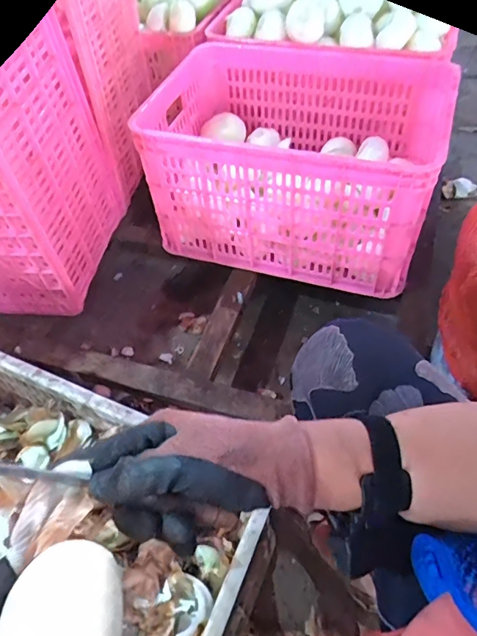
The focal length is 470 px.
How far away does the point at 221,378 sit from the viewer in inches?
38.08

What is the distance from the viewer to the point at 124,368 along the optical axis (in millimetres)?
848

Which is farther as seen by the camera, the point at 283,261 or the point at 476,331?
the point at 283,261

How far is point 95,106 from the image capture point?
0.863 meters

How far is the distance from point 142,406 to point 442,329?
0.562 metres

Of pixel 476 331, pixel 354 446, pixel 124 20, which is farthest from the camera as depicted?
pixel 124 20

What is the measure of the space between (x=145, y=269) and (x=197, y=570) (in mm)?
772

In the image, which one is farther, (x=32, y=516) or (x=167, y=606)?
(x=167, y=606)

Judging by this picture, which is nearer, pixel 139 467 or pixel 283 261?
pixel 139 467

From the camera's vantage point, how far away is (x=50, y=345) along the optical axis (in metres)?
0.865

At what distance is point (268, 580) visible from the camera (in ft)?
2.362

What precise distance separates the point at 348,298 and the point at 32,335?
659mm

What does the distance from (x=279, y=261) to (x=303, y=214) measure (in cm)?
13.7

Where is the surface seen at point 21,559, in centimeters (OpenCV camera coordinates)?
(-12.5, 13.9, 27.2)

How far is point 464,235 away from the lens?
661 mm

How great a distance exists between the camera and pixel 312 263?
3.047ft

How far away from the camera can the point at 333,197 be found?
0.779m

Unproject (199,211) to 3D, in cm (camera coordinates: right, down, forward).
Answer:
(-7.5, -20.2, 89.9)

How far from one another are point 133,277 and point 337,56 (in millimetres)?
665

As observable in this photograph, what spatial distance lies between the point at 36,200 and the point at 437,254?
869mm

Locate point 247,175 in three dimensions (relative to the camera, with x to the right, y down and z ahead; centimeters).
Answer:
(1.5, -23.8, 79.4)

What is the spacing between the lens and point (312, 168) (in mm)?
739

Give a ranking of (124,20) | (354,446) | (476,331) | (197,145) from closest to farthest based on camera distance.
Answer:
(354,446) < (476,331) < (197,145) < (124,20)
